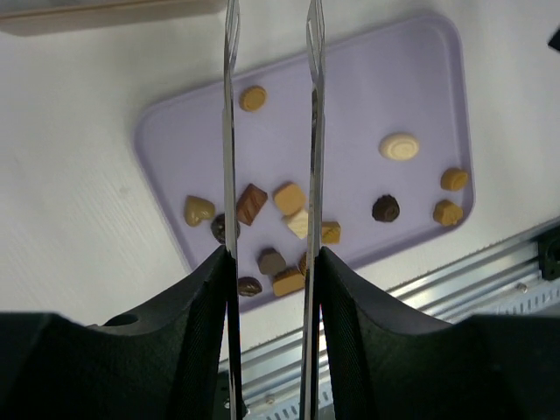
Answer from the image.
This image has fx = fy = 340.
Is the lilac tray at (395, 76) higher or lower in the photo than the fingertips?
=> higher
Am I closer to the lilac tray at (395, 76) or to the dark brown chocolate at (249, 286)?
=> the dark brown chocolate
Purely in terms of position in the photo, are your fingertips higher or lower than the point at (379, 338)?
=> higher
